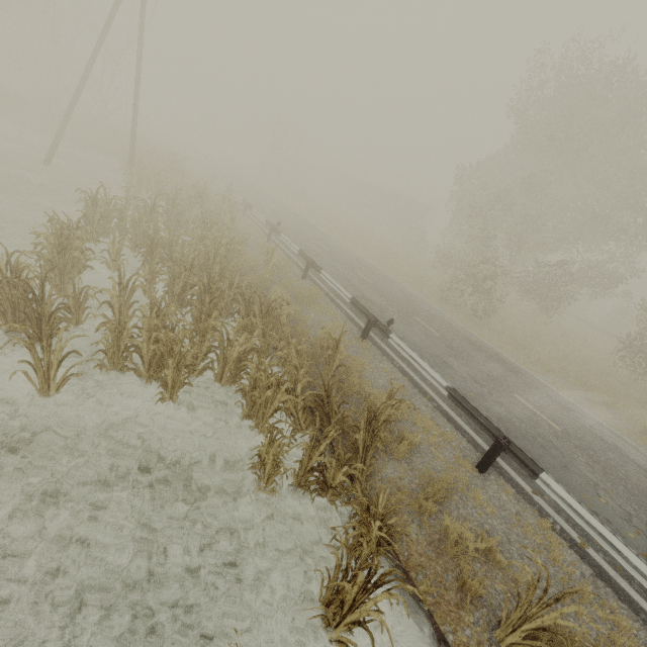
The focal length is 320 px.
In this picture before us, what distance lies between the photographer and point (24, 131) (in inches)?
888

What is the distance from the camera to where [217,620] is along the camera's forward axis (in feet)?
12.7

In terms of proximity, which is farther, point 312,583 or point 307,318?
point 307,318

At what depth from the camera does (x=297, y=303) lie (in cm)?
1177

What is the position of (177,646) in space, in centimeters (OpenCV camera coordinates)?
(-161, 355, 356)

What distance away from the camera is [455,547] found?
16.1 feet

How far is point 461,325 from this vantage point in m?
16.4

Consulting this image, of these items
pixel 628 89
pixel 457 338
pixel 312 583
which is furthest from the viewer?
pixel 628 89

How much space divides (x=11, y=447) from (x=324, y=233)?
77.8 ft

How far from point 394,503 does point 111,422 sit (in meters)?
5.09

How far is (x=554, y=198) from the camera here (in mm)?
20391

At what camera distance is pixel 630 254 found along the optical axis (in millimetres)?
19859

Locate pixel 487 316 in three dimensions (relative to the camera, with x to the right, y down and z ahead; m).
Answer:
(9.86, -0.39, 19.42)

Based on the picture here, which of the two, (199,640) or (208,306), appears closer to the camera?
(199,640)

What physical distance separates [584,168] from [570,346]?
11.4m

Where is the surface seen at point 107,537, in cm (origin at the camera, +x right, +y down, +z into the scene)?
(-279, 277, 419)

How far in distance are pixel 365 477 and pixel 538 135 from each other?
21.0 metres

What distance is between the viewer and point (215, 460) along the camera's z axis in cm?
567

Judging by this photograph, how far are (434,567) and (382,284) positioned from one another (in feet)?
46.1

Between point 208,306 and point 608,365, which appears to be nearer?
point 208,306

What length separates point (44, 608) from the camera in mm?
3465

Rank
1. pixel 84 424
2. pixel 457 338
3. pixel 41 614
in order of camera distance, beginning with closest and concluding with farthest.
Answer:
pixel 41 614
pixel 84 424
pixel 457 338

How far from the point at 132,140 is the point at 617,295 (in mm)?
29665
